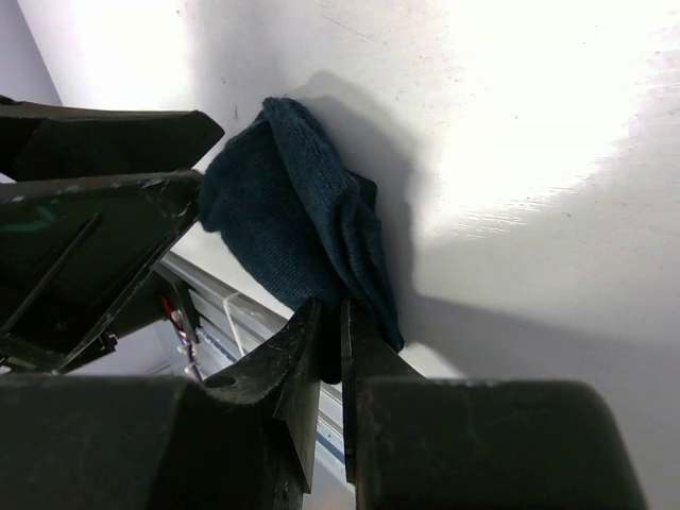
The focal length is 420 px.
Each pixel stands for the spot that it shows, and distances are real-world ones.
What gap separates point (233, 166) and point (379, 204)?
0.048 m

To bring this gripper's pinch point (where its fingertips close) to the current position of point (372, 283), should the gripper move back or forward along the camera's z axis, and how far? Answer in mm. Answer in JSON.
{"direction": "back", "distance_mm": 19}

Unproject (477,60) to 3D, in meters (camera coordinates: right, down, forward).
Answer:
(0.027, -0.040, 0.087)

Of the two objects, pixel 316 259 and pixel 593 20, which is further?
pixel 316 259

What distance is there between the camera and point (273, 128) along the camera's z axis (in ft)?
0.427

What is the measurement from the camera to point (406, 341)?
0.490ft

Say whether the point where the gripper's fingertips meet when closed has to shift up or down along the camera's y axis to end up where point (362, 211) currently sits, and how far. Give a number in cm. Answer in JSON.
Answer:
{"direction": "up", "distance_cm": 3.1}

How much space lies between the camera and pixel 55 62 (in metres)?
0.499

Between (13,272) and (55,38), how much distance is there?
1.439 ft

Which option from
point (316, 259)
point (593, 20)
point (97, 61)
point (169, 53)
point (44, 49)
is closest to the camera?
point (593, 20)

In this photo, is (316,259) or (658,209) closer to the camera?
(658,209)

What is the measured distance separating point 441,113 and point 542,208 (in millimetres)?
32

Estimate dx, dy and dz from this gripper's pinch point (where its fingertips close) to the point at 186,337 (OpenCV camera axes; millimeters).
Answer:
(-172, 74, 307)

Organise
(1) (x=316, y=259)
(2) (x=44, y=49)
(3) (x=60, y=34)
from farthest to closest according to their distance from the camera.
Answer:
1. (2) (x=44, y=49)
2. (3) (x=60, y=34)
3. (1) (x=316, y=259)

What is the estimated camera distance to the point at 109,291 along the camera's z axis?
0.484 ft

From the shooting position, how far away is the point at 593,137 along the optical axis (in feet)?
0.248

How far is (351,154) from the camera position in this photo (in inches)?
5.20

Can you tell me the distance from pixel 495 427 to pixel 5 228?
0.150m

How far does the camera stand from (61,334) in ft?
0.476

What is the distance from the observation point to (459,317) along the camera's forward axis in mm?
122

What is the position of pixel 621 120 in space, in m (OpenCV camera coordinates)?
(0.047, -0.023, 0.071)

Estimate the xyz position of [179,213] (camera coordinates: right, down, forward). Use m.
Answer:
(-0.056, -0.013, 0.139)

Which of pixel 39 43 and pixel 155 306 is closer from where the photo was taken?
pixel 155 306

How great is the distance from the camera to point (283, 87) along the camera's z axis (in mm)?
147

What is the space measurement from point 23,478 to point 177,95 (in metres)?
0.233

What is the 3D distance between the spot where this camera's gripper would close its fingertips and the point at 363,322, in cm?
3.4

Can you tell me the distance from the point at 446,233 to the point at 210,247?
21.7cm
